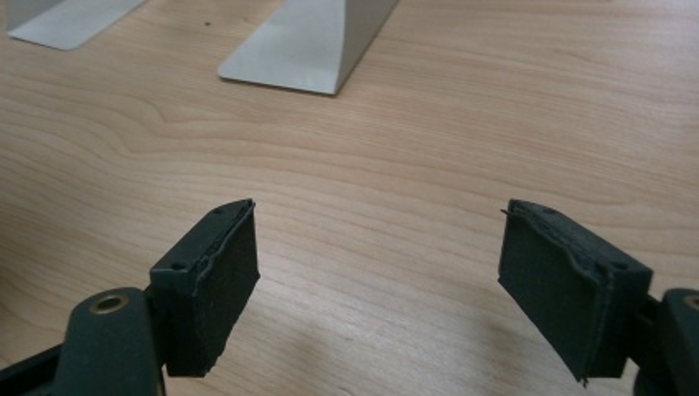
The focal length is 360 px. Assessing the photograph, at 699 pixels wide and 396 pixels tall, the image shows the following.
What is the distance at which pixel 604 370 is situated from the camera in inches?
2.62

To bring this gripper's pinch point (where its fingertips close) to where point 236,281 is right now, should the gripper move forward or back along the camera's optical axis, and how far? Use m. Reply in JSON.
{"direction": "back", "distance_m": 0.031}

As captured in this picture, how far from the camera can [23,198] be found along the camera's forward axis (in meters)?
0.18

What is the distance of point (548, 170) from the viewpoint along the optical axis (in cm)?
14.4

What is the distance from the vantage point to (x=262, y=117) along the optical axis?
189 millimetres

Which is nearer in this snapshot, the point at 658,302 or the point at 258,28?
the point at 658,302

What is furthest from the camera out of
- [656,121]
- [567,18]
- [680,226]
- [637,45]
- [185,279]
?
[567,18]

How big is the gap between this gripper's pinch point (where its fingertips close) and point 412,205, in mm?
36

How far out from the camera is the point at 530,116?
0.534 ft

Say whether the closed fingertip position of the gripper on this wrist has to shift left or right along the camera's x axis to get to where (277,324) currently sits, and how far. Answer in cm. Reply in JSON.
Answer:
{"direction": "left", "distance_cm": 3.3}

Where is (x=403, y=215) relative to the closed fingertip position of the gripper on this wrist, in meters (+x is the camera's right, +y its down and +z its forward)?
(0.013, 0.000, 0.029)

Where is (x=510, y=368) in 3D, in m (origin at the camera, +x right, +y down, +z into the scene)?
(0.048, 0.051, 0.106)

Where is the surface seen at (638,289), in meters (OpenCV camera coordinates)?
(0.050, 0.016, 0.062)

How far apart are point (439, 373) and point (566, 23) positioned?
20.0 centimetres

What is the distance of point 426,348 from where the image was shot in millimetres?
112

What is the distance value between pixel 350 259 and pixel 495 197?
0.203 ft

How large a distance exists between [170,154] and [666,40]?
0.26 metres

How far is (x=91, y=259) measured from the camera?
151 millimetres

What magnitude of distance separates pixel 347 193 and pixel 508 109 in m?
0.09

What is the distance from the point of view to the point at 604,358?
0.07m

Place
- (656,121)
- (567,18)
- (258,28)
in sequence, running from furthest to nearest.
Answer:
(258,28), (567,18), (656,121)

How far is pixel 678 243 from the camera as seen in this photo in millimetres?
120

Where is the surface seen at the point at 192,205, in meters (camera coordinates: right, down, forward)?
(-0.070, 0.004, 0.161)

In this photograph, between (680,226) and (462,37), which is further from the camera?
(462,37)

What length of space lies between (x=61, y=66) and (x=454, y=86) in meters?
0.28

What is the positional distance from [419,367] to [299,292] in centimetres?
4.8
